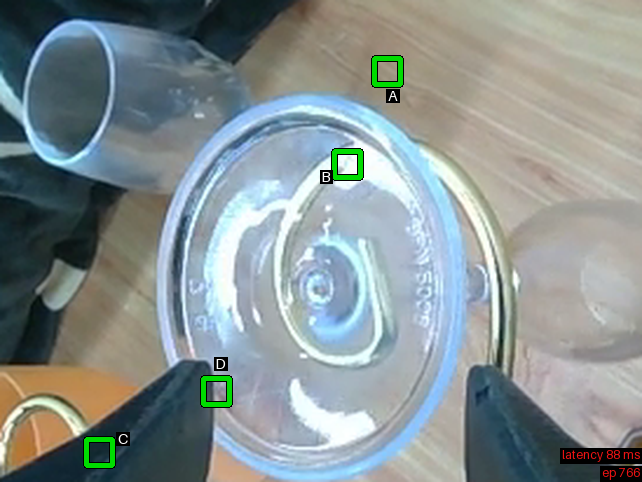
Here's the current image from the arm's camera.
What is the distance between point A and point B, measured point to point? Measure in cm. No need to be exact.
34
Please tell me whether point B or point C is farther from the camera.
point B
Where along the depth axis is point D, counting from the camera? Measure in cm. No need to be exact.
17
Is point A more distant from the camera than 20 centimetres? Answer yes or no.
yes
